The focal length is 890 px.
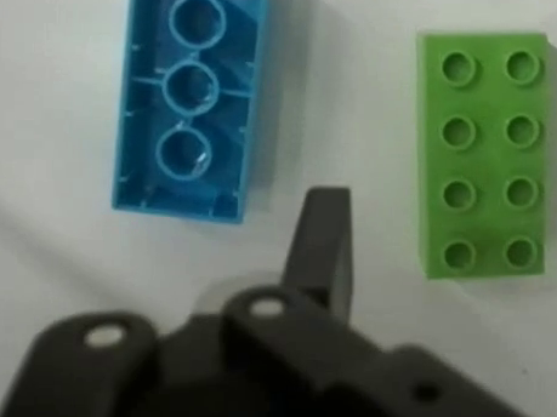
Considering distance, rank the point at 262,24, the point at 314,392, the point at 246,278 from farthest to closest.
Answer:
1. the point at 246,278
2. the point at 262,24
3. the point at 314,392

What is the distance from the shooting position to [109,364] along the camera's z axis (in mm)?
106

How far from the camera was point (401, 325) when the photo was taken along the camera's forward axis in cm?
25.6

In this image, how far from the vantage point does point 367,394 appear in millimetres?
90

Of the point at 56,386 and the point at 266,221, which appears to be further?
the point at 266,221

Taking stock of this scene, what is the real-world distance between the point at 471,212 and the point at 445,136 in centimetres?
2.2

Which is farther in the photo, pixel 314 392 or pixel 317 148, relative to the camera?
pixel 317 148

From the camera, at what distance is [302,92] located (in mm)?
241

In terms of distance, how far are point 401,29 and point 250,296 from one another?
0.14m

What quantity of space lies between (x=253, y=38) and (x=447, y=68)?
50 millimetres

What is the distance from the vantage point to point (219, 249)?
0.25 m

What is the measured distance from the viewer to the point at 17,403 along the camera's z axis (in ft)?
0.34

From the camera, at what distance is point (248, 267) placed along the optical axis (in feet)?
0.83

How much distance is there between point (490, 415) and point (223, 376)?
3.9 centimetres

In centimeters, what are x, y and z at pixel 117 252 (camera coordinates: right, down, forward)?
(-4.3, 1.2, 25.5)

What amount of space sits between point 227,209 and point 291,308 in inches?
4.50

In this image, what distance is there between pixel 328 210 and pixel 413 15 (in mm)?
107

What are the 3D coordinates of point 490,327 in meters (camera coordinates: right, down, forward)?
(0.061, 0.035, 0.254)

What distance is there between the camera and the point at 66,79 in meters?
0.24

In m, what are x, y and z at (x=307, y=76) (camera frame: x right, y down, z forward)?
(0.008, -0.035, 0.240)

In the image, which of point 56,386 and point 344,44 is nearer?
point 56,386

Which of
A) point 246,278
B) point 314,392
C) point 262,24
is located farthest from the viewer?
point 246,278

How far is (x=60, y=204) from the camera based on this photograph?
0.829 ft
